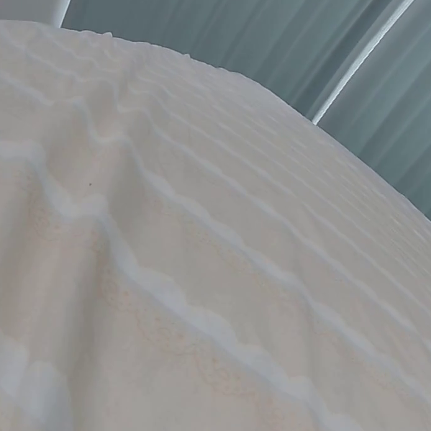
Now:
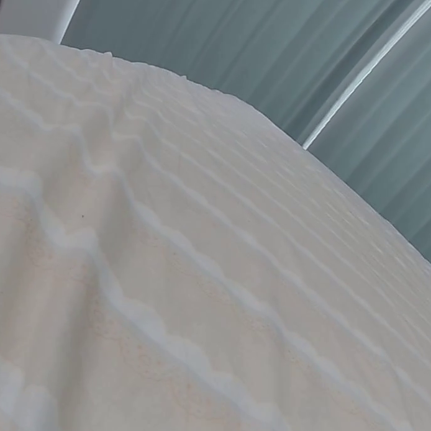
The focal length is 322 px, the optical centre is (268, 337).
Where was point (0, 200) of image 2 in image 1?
[1, 172]
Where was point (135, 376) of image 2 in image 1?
[155, 349]
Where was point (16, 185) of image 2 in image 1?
[18, 157]
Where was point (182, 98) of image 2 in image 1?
[187, 75]
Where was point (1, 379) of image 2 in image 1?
[3, 357]
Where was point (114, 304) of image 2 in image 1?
[128, 274]
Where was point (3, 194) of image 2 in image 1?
[4, 166]
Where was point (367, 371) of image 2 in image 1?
[397, 343]
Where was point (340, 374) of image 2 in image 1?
[370, 346]
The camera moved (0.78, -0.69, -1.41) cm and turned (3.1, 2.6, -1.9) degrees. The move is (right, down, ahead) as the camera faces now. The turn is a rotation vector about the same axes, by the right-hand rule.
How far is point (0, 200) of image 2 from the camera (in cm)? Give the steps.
Same point in image 1: (1, 172)
Lens distortion: too large to triangulate
Depth ≈ 13.2 cm
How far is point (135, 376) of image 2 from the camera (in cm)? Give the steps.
Same point in image 1: (155, 349)
Lens distortion: too large to triangulate
Depth ≈ 13.0 cm
